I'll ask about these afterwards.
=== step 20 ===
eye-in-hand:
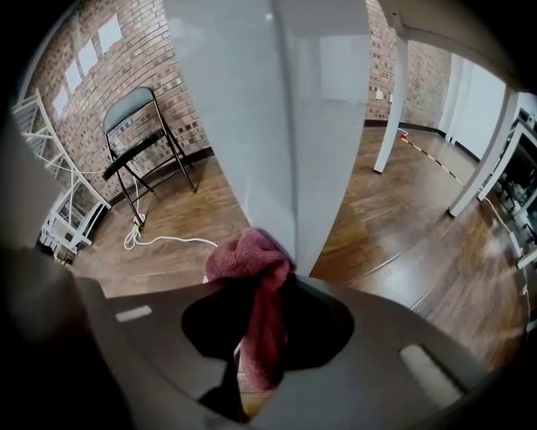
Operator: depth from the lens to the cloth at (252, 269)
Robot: 0.096 m
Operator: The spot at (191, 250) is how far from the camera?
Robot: 0.418 m
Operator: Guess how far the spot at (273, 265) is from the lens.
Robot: 0.100 m
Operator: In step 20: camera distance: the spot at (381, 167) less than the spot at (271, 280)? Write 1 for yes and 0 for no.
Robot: 0
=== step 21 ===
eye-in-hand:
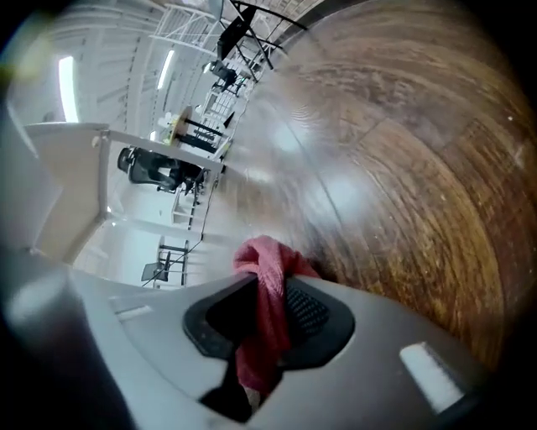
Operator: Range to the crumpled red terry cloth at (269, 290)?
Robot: 0.093 m
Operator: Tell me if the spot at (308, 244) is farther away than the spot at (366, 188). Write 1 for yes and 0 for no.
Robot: 1
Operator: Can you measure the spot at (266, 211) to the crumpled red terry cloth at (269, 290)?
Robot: 0.149 m
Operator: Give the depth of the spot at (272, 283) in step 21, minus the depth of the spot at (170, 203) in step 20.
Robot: -0.555 m
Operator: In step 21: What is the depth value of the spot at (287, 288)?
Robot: 0.091 m
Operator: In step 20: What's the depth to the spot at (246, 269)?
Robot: 0.096 m
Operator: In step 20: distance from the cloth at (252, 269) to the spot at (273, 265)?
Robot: 0.018 m
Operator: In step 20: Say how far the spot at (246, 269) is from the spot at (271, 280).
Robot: 0.021 m
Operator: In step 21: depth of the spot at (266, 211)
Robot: 0.226 m
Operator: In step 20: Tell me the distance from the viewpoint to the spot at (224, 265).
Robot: 0.097 m
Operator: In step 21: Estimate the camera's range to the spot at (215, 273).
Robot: 0.419 m
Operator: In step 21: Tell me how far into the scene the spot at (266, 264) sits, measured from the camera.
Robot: 0.101 m
